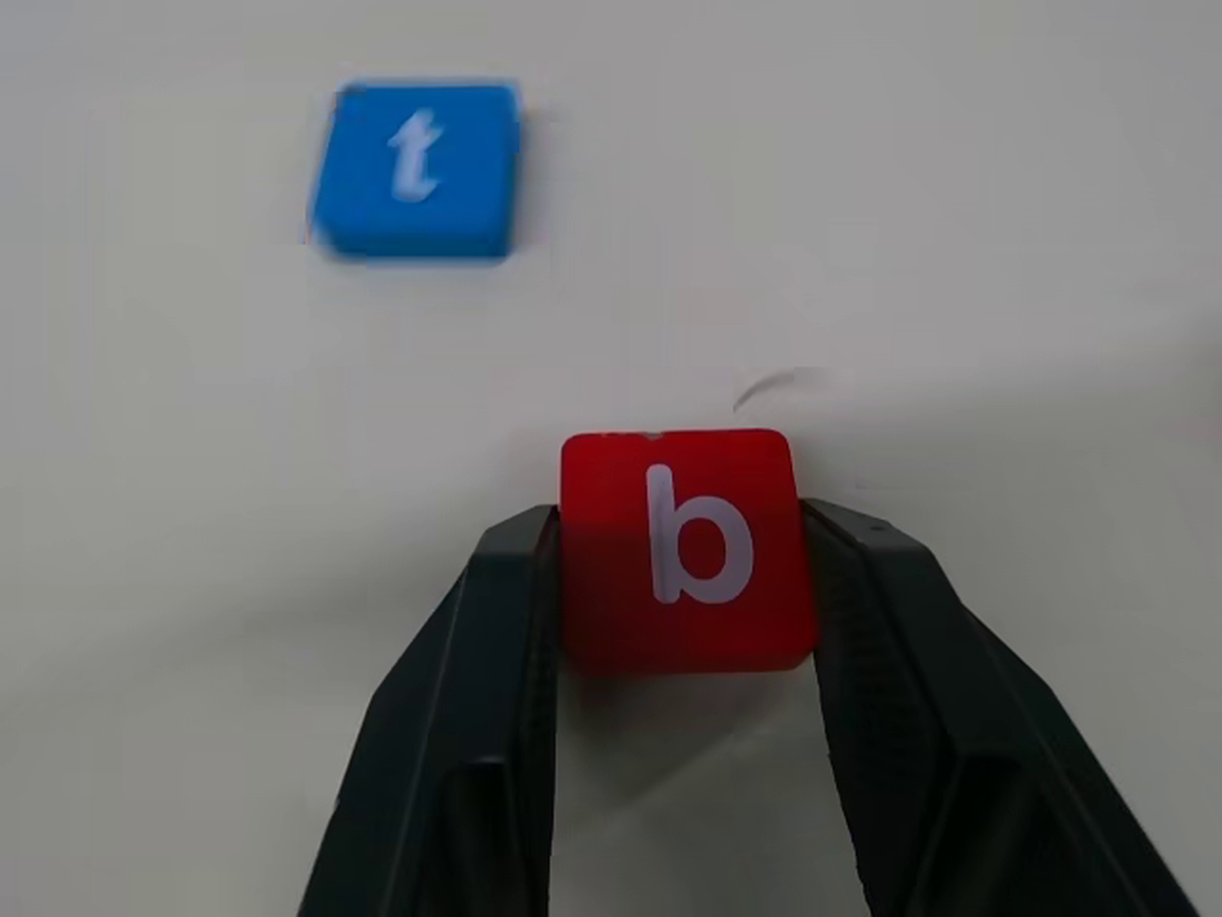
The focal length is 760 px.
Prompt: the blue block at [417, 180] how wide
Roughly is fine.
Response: roughly 3 cm

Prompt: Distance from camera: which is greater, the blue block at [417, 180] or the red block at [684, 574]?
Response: the blue block

